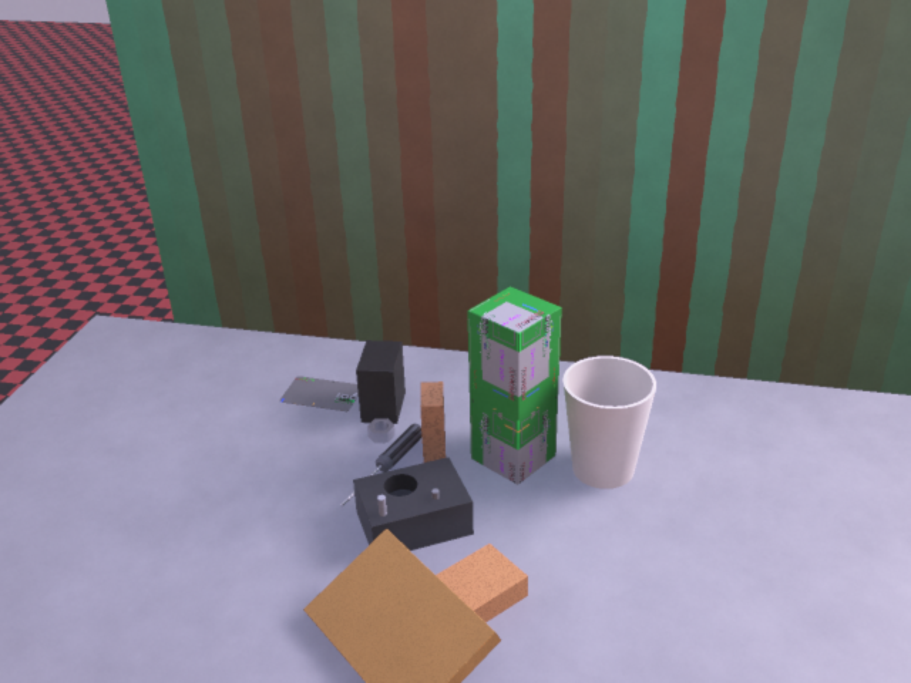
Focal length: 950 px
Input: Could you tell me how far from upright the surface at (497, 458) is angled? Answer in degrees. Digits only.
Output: 0
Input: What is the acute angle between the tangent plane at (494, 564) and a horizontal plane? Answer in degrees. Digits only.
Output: 0
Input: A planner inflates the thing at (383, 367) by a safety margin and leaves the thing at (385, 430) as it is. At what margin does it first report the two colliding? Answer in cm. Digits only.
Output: 0.7
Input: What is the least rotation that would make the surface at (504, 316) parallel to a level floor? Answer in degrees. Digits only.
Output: 1
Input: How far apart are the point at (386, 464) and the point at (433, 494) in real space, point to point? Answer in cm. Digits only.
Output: 10.7
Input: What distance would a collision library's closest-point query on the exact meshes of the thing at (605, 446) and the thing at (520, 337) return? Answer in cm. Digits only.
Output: 0.7
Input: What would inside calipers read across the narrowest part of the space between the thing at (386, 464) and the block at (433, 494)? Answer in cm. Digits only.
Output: 0.9
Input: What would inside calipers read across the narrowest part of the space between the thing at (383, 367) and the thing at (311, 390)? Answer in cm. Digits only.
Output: 1.2
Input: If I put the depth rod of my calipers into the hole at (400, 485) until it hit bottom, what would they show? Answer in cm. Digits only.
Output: 2.0
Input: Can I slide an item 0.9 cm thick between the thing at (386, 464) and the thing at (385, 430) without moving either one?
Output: yes
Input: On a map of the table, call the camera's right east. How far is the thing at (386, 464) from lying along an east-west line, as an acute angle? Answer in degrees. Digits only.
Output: 59
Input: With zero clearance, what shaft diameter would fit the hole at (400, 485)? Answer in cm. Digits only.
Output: 3.2
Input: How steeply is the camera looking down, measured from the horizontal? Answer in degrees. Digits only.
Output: 32
